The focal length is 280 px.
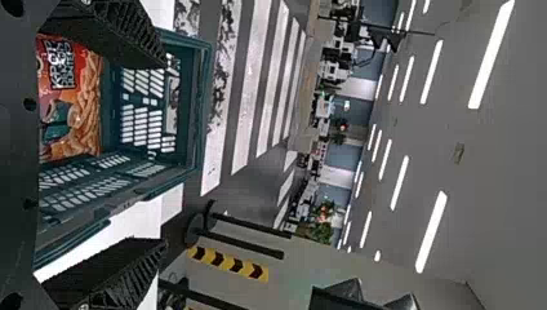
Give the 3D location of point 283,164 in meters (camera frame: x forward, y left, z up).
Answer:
(6.743, -0.228, -0.264)

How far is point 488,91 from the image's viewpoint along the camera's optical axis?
10.736 ft

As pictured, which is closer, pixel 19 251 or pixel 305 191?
pixel 19 251

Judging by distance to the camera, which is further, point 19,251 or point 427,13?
point 427,13

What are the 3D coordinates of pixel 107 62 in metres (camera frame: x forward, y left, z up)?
(0.436, 0.261, 0.143)

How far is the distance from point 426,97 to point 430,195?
2.365 metres

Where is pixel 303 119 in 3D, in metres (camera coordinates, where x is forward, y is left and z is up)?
(7.445, -0.800, 0.909)

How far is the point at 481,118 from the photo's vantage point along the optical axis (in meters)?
3.289

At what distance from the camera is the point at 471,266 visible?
2.814 metres

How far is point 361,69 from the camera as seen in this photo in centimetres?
1320.0

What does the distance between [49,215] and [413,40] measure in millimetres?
9591

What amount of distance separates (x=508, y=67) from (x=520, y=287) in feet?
7.220

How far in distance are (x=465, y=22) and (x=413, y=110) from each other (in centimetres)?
232.3

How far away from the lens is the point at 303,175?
40.160 feet

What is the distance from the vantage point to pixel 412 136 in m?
6.112

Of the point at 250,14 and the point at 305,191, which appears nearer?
the point at 250,14

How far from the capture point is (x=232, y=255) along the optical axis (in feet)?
8.733

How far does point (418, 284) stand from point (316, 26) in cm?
533.2

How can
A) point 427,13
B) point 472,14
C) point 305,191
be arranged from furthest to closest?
point 305,191 → point 427,13 → point 472,14

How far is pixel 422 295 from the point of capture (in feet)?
8.300

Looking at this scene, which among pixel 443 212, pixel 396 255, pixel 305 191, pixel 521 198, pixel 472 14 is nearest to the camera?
pixel 521 198

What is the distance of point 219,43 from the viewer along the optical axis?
2.353 metres

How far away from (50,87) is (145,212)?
369 mm
